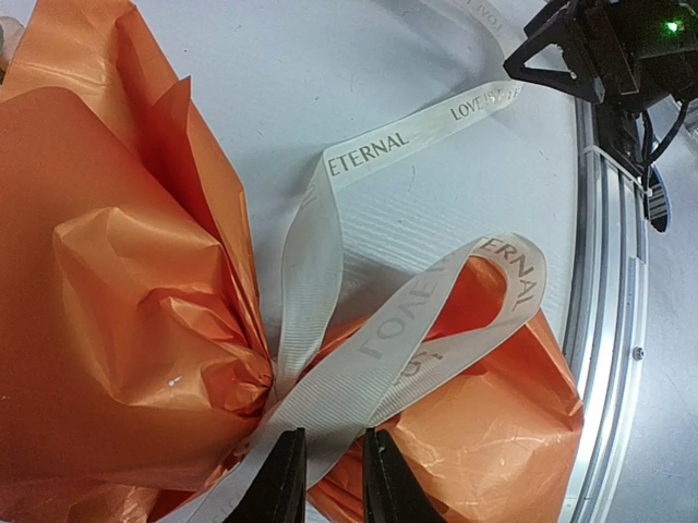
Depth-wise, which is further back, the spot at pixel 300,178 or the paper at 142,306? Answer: The spot at pixel 300,178 is further away.
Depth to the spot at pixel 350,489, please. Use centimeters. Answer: 10.0cm, roughly.
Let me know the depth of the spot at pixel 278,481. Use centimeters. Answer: About 6.6cm.
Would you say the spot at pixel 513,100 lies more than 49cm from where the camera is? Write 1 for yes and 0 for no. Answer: 0
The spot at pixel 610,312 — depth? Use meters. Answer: Approximately 0.233m.
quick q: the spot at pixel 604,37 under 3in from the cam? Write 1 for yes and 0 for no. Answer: 0
